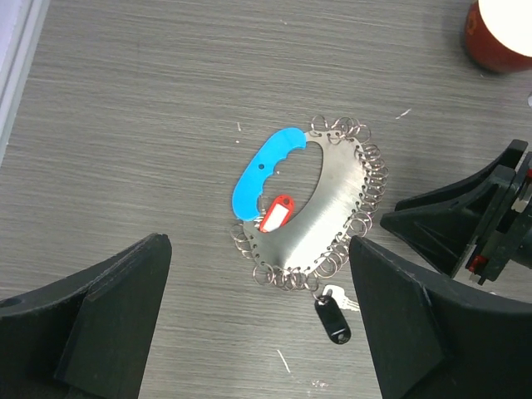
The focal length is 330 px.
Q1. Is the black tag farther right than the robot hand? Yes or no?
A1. yes

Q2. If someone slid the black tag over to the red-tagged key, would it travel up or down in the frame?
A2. up

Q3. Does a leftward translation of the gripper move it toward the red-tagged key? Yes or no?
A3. no

